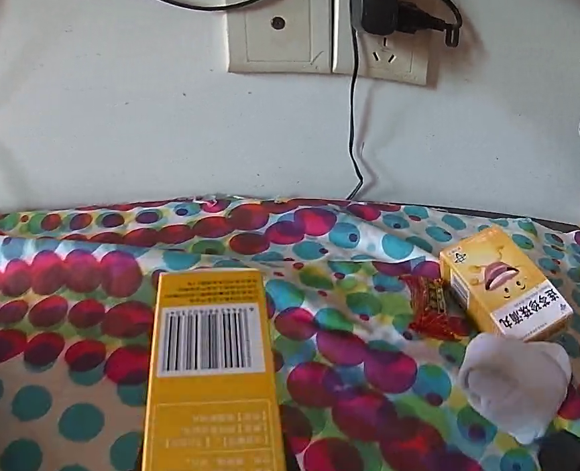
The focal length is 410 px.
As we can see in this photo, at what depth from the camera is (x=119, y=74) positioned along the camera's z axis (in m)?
0.309

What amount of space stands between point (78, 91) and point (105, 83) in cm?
2.5

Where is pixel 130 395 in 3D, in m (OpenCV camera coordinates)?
(-0.081, 0.080, 0.187)

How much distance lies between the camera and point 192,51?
1.011ft

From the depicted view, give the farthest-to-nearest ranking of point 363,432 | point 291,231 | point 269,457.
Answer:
point 291,231 > point 363,432 > point 269,457

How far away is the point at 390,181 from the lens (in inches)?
15.28

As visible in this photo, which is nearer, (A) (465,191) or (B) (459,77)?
(B) (459,77)

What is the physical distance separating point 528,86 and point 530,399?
31.6cm

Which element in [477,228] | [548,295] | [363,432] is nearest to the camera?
[363,432]

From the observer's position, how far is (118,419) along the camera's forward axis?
17.3 cm

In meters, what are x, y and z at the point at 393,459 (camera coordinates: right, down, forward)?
(0.052, 0.100, 0.168)

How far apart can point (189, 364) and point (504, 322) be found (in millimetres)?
196

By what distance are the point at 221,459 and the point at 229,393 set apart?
0.047 feet

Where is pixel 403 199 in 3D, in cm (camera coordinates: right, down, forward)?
(11.3, -3.9, 39.9)

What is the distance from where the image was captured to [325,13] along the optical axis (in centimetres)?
29.7

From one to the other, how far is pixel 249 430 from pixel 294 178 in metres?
0.319

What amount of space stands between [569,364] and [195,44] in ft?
1.086

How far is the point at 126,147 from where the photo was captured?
34.2cm

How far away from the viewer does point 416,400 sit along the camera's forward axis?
19.8cm

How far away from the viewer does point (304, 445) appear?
172 millimetres

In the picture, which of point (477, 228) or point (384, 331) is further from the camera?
point (477, 228)

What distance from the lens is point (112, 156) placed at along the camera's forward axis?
344 mm

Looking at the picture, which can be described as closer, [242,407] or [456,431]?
[242,407]
